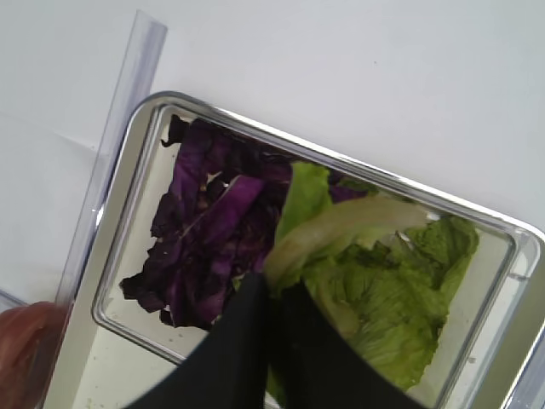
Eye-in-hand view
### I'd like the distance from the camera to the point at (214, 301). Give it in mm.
Close to 249 millimetres.

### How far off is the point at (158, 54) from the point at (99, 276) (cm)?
They're about 15.5 centimetres apart.

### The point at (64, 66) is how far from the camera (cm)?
Its depth is about 29.1 centimetres.

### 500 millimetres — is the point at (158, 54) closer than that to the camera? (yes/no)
yes

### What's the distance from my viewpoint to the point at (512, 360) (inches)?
Somewhere near 9.4 inches.

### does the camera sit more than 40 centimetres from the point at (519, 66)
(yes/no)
no

